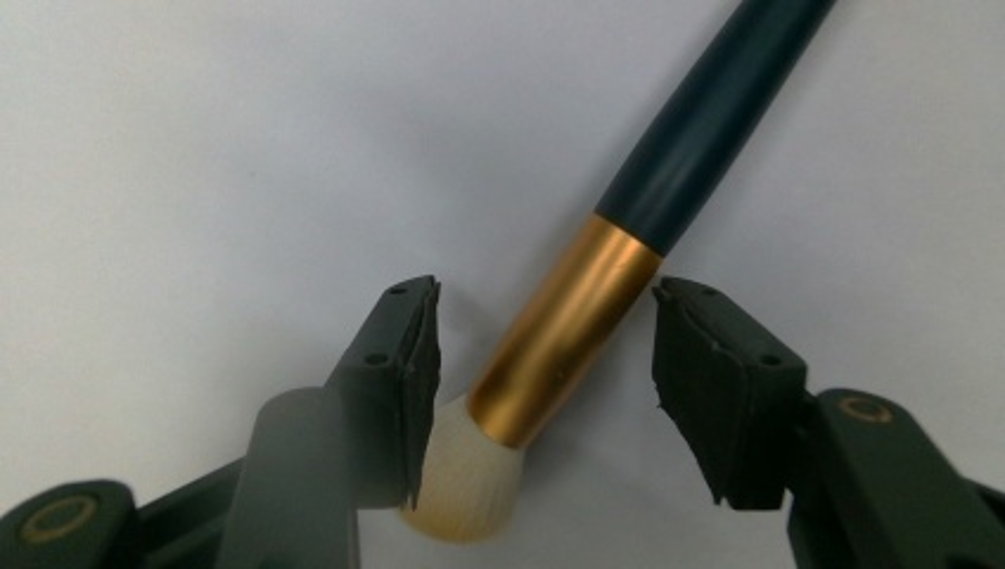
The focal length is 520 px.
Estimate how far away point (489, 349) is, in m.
0.119
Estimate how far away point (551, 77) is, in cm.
10.5
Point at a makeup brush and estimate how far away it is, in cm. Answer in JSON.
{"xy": [489, 423], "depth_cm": 10.1}
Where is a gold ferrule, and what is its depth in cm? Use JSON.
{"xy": [596, 283], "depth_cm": 9.7}
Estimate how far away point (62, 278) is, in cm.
12.5
